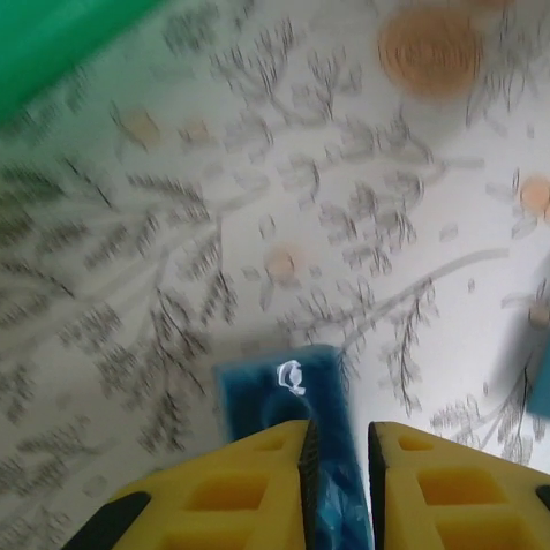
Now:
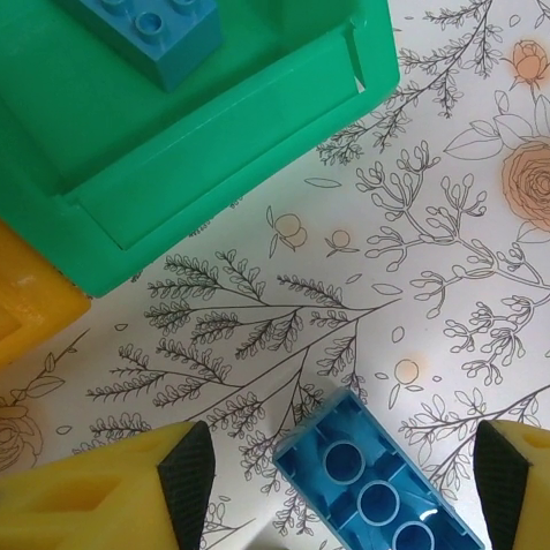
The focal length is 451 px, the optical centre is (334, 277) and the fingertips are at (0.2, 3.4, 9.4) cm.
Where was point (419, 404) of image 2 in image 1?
[296, 302]
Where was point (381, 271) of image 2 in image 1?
[244, 162]
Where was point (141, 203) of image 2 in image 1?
out of view
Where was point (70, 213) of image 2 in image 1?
out of view
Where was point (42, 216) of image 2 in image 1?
out of view
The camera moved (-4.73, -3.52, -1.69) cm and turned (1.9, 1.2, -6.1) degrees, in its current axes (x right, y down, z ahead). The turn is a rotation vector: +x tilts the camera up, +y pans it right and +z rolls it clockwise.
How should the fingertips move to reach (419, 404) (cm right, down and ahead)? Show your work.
Same point in image 1: (296, 302)
Lens distortion: small
Corrected for the turn = (296, 302) rotated by (-1.9, -1.2, 6.1) degrees = (283, 312)
Shift in x = 283 - 419 = -136 px
Pixels from centre = 283 - 334 = -51 px
Depth = (focal length · move right - pixels from centre · move ahead) / shift = (451 · (-4.73) - (-51) · (-1.69)) / (-136) = (-2133.23 - 86.19) / (-136) = -2219.42 / (-136) = 16.3 cm
Right of the camera = (x - centre x) · depth / focal length = (419 - 334) · 16.3 / 451 = 3.1 cm
Down from the camera = (y - centre y) · depth / focal length = (404 - 277) · 16.3 / 451 = 4.6 cm
From the fingertips = (right, down, depth) - fingertips = (3.1, 4.6, 16.3) - (0.2, 3.4, 9.4) = (2.9, 1.2, 6.9) cm
Would closing now pinch that exact spot? no
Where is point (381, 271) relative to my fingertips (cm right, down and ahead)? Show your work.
Same point in image 1: (244, 162)
Lens distortion: small
Corrected for the turn = (244, 162) rotated by (-1.9, -1.2, 6.1) degrees = (247, 168)
Shift in x = 247 - 381 = -134 px
Pixels from centre = 247 - 334 = -87 px
Depth = (focal length · move right - pixels from centre · move ahead) / shift = (451 · (-4.73) - (-87) · (-1.69)) / (-134) = (-2133.23 - 147.03) / (-134) = -2280.26 / (-134) = 17.0 cm
Right of the camera = (x - centre x) · depth / focal length = (381 - 334) · 17.0 / 451 = 1.8 cm
Down from the camera = (y - centre y) · depth / focal length = (271 - 277) · 17.0 / 451 = -0.2 cm
From the fingertips = (right, down, depth) - fingertips = (1.8, -0.2, 17.0) - (0.2, 3.4, 9.4) = (1.6, -3.6, 7.6) cm
Would closing now pinch that exact spot? no
